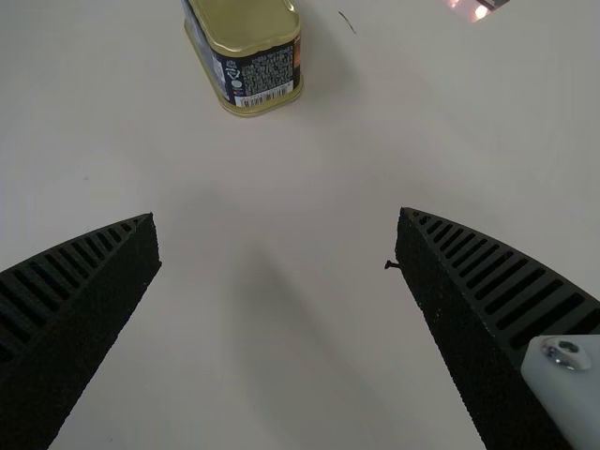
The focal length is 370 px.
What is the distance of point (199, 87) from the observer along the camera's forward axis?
23.7cm

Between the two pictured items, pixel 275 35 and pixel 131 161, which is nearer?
pixel 275 35

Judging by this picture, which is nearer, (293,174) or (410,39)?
(293,174)

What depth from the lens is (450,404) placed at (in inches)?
6.94

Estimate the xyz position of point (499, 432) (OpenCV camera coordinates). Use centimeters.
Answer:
(3.7, 3.9, 6.9)

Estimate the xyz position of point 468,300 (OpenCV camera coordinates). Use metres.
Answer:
(0.036, 0.016, 0.079)

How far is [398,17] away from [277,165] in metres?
0.147

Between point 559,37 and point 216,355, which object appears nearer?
point 216,355

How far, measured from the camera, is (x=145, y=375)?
179 millimetres

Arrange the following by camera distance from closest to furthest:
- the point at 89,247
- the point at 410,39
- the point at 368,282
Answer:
the point at 89,247
the point at 368,282
the point at 410,39

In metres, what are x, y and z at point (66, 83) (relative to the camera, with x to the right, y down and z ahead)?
(-0.152, -0.091, 0.236)

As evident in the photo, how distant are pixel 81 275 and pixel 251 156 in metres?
0.145

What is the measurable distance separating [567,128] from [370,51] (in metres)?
0.136

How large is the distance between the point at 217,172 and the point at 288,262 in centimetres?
6.8

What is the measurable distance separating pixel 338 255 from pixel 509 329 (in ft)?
0.434

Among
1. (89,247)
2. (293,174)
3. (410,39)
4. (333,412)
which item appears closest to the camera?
(89,247)

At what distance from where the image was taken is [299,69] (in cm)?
22.0

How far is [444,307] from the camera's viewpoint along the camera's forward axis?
3.56 inches

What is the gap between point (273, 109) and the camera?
0.231 m

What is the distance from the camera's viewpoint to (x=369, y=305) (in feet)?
0.631

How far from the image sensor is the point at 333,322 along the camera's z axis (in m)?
0.189

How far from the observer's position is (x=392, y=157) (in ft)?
0.729

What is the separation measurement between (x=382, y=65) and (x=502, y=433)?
0.758 ft
